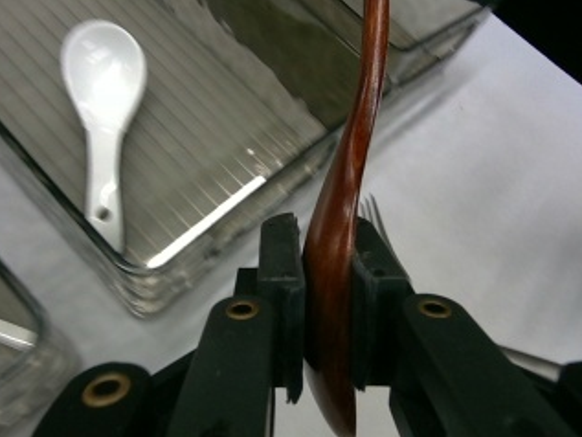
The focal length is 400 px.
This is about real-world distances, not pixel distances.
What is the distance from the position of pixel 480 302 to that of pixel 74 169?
0.250 metres

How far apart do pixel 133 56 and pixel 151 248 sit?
0.114m

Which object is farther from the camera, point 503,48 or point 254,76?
point 503,48

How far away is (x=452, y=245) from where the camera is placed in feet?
0.872

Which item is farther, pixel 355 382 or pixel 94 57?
pixel 94 57

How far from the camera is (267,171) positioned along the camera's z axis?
0.245m

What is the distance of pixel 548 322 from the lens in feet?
0.857

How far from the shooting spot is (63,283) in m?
0.183

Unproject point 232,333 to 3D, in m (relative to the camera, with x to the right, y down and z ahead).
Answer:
(-0.009, 0.018, 0.064)

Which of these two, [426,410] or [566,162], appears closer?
[426,410]

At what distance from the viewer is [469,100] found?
13.44 inches

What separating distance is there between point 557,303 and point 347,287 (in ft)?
0.836

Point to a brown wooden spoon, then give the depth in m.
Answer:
[342,226], 0.085 m

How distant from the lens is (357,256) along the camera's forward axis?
0.274ft

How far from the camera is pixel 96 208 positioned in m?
0.187

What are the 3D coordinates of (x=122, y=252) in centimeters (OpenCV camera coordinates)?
(-8.1, 1.6, 18.9)

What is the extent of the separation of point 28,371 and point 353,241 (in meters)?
0.153

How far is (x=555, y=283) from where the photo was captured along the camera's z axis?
27.8cm
